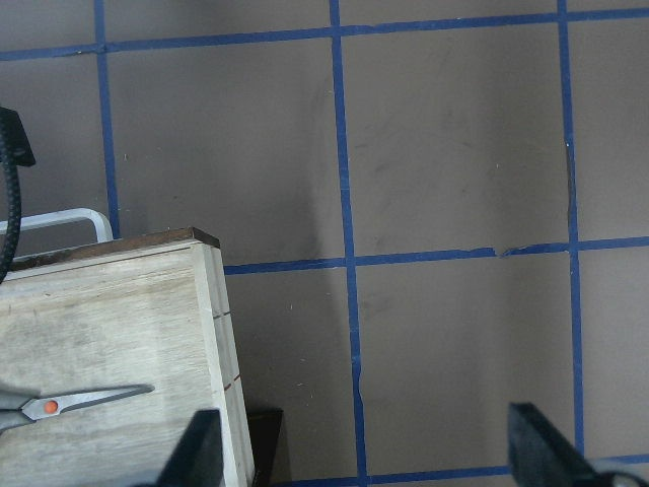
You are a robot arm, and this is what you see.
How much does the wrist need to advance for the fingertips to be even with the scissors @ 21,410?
Measured along the approach axis, the fingertips are short of the scissors @ 21,410 by 20.5 cm.
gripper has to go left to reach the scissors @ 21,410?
Yes
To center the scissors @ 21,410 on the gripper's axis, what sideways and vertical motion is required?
The sideways and vertical offset from the gripper's axis to the scissors @ 21,410 is 25.9 cm to the left and 9.7 cm down.
